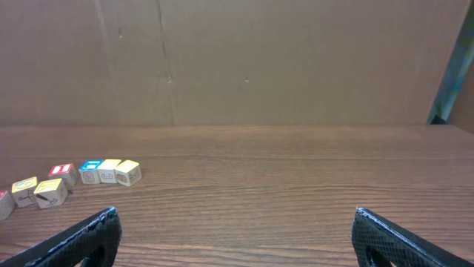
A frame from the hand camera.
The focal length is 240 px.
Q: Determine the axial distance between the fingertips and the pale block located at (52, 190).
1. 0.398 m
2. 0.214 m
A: 2
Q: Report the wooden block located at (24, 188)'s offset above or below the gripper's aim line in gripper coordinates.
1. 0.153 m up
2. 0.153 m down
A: 2
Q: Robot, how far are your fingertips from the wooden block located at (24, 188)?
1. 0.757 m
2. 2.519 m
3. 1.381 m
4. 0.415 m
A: 4
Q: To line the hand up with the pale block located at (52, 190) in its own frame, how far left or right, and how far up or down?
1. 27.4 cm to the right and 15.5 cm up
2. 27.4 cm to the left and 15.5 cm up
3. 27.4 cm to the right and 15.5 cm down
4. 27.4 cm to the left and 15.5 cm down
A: 4
